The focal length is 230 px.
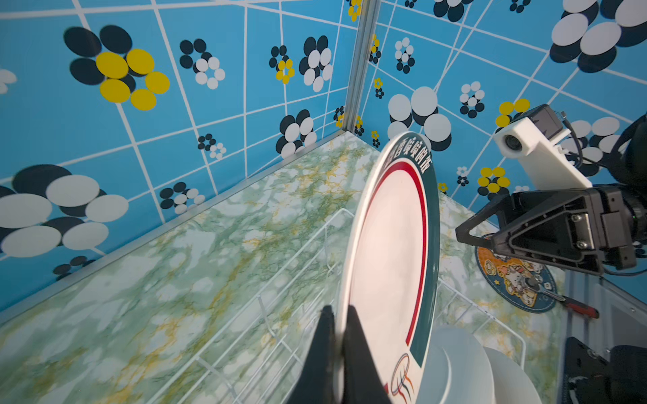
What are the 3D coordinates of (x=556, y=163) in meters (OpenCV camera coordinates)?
(0.214, -0.021, 0.222)

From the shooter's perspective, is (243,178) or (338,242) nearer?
(338,242)

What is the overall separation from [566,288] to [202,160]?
0.866 meters

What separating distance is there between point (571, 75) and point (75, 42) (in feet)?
2.644

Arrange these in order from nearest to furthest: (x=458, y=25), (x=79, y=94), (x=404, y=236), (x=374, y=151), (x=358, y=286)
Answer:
(x=358, y=286)
(x=404, y=236)
(x=79, y=94)
(x=458, y=25)
(x=374, y=151)

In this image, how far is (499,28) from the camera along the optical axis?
18.93 inches

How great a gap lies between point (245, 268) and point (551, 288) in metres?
0.668

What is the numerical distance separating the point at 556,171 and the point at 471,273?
1.164ft

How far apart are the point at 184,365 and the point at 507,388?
42.6 cm

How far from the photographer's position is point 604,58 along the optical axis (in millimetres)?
405

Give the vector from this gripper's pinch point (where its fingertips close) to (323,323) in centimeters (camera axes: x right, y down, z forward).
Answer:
(-0.4, -0.6, -1.4)

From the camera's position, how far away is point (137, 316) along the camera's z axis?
0.367 m

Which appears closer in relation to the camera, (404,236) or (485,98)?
(404,236)

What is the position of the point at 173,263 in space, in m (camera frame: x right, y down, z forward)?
(-0.313, 0.136, 0.428)

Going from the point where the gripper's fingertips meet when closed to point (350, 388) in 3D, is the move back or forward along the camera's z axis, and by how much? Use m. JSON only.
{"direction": "back", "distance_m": 0.036}

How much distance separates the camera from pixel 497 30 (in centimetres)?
48.4

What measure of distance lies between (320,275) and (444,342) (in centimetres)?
24.2

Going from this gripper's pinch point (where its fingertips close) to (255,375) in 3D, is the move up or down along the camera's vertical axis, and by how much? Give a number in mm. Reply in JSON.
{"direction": "down", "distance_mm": 214}

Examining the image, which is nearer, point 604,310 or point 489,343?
point 489,343

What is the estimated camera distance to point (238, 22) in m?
0.414

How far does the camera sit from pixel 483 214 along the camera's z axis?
0.838 ft

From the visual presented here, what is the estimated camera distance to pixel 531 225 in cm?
19.9

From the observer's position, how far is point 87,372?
1.039 feet

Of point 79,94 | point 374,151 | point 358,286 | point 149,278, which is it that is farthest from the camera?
point 374,151

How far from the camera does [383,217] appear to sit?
15.4 centimetres

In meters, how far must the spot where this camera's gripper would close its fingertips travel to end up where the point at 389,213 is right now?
0.084

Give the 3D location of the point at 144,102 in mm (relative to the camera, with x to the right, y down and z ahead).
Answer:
(-317, -130, 370)
